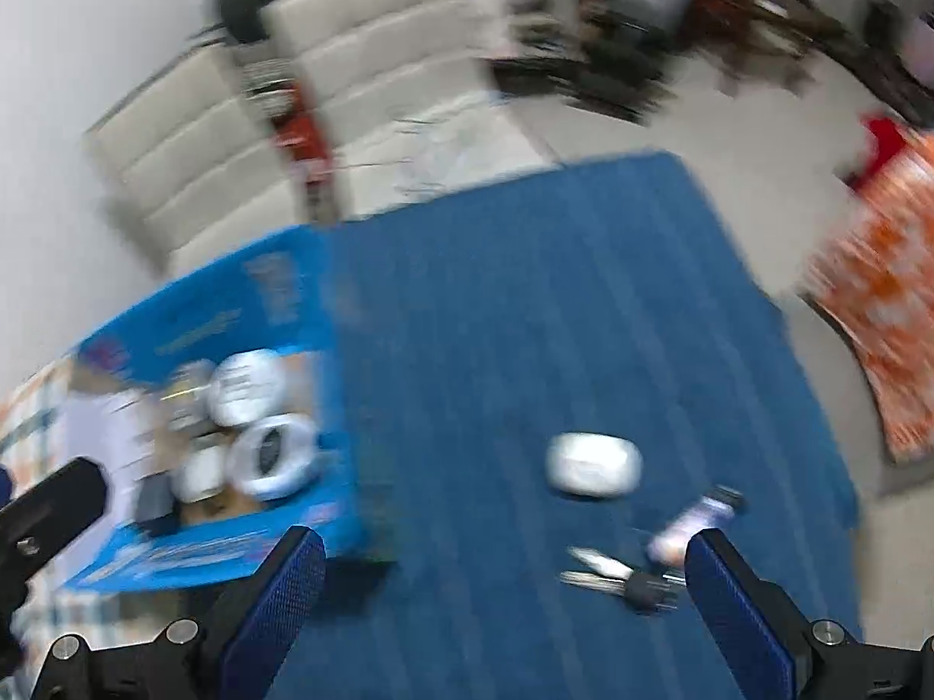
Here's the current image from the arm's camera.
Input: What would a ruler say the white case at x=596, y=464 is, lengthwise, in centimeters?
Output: 7.6 centimeters
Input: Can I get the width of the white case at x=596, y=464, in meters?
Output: 0.050 meters
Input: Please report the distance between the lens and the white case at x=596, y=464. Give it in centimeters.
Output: 34.8 centimeters
